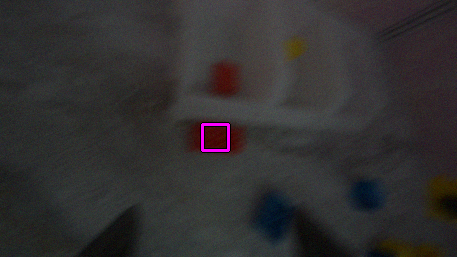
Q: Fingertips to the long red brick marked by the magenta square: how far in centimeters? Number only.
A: 12.6
